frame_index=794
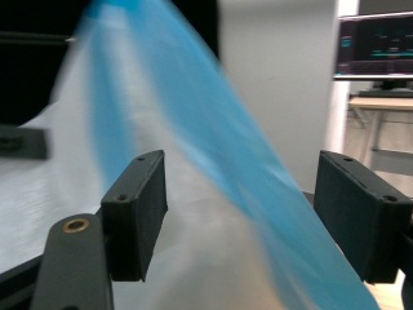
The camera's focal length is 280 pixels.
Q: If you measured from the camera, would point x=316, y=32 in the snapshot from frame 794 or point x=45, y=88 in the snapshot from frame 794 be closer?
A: point x=45, y=88 in the snapshot from frame 794
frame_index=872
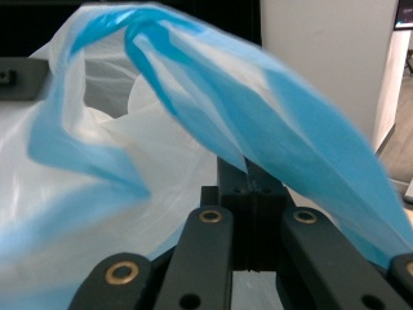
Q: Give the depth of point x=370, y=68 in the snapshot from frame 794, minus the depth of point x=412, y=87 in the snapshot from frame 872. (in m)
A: -1.57 m
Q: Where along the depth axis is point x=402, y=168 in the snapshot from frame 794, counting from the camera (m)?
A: 1.61 m
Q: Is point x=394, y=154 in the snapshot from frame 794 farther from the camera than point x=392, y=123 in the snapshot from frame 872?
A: no
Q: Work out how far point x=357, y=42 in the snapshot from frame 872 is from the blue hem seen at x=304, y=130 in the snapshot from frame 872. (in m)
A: 1.68 m
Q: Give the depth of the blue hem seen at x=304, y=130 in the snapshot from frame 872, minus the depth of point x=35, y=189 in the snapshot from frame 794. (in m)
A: -0.11 m
